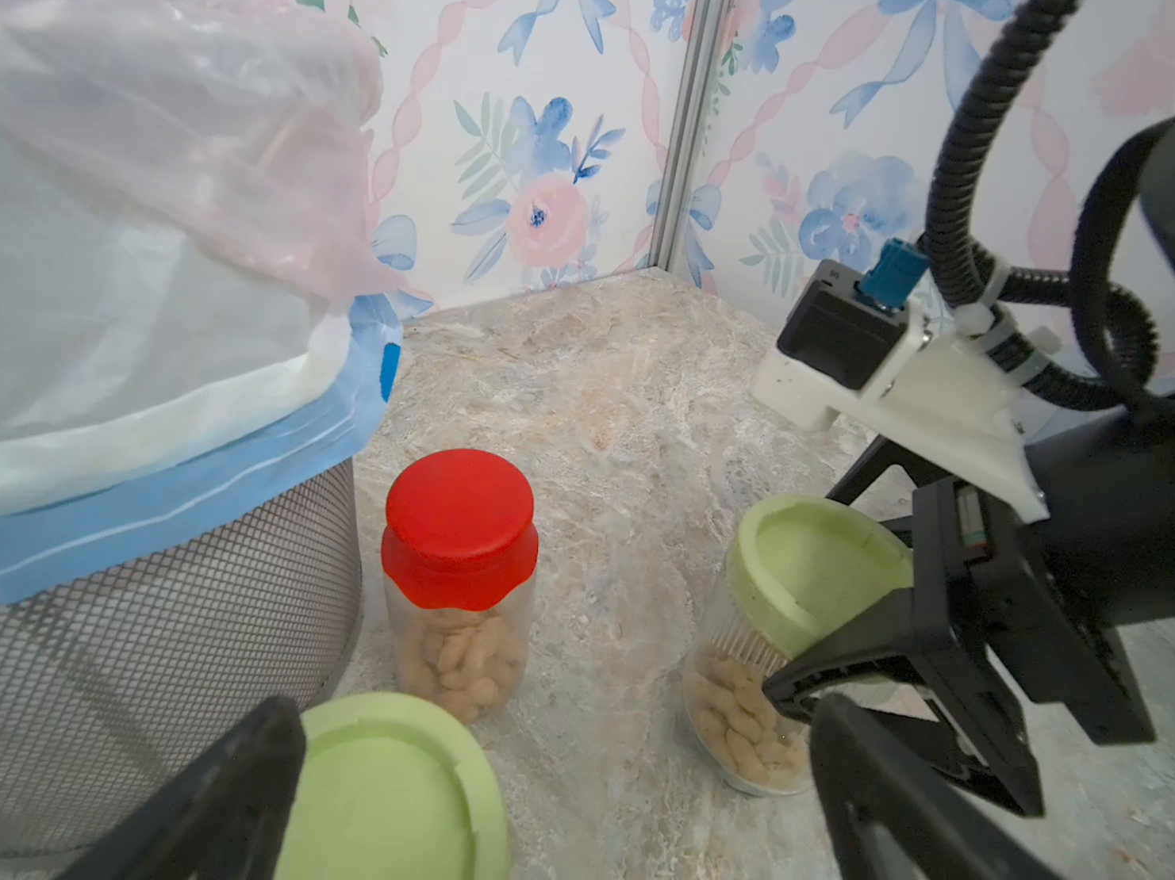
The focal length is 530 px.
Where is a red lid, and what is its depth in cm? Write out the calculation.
Location: (460, 537)
Edges: (456, 607), (464, 450)
Size in the image = sqrt((464 - 456)^2 + (607 - 450)^2) = 157 px
Actual size: about 6.7 cm
Depth = focal length * actual size / size in the image = 530 * 6.7 / 157 = 22.6 cm
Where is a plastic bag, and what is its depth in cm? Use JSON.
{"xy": [69, 141], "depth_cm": 9.0}
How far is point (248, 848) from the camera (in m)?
0.08
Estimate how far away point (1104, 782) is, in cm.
30.0
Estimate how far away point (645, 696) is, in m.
0.31
